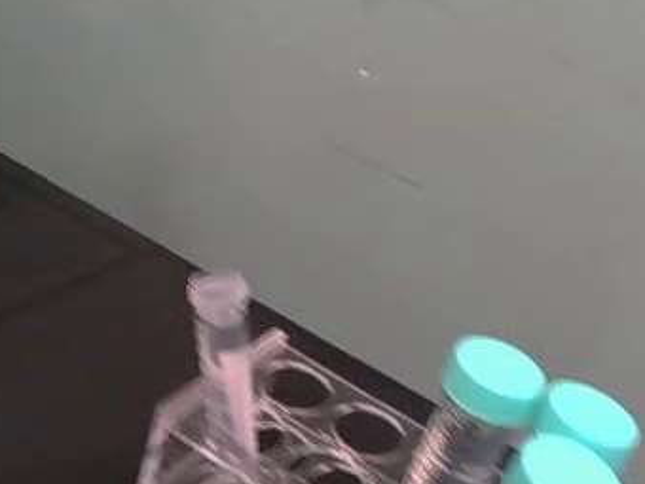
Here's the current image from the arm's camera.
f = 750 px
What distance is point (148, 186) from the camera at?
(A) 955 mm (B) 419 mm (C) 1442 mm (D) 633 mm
A
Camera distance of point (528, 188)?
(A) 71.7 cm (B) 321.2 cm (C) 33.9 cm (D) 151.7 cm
A
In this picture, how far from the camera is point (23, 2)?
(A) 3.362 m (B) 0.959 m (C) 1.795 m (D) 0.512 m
B
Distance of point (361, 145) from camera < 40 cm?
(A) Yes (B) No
B
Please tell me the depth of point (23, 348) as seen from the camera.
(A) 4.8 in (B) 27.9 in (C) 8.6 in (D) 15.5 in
D
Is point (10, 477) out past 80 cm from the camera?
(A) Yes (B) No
B
